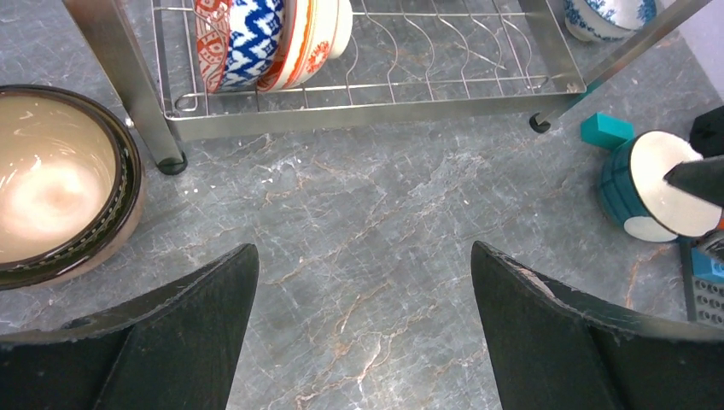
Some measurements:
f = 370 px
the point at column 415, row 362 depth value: 30.3 cm
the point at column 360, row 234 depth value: 32.6 cm
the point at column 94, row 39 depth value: 17.2 cm
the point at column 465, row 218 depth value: 35.7 cm
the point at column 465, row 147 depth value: 38.4 cm
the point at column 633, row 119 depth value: 46.5 cm
